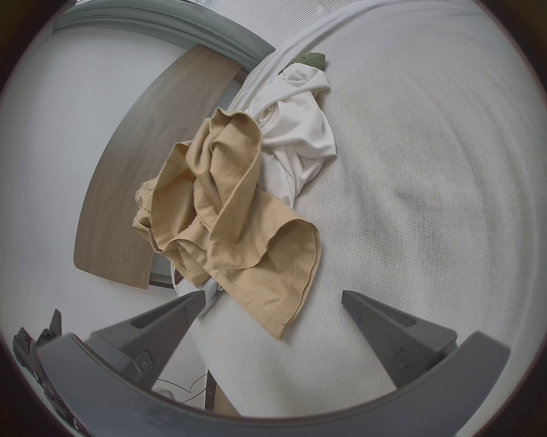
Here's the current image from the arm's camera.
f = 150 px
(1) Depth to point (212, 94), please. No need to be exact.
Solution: Roughly 66 cm.
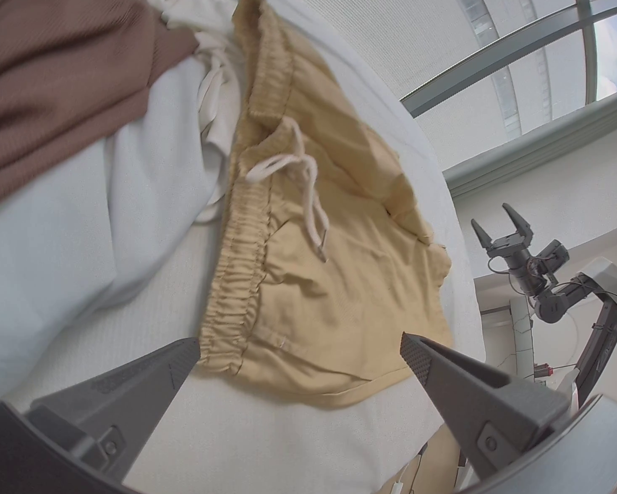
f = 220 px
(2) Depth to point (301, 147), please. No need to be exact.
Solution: Roughly 15 cm.
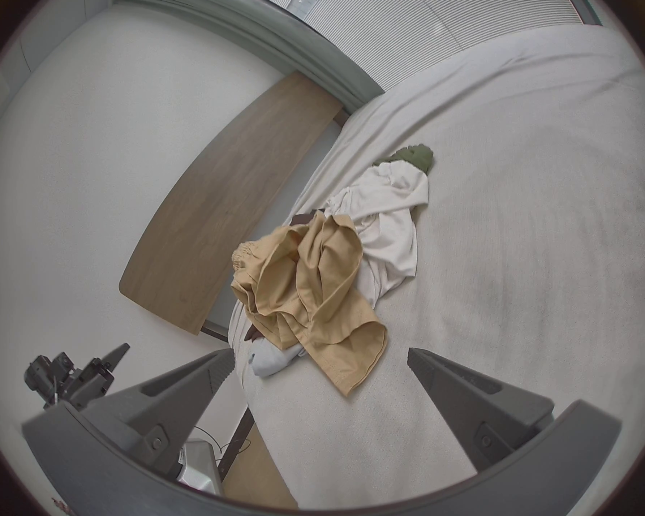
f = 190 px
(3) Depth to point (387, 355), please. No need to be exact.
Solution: Roughly 20 cm.
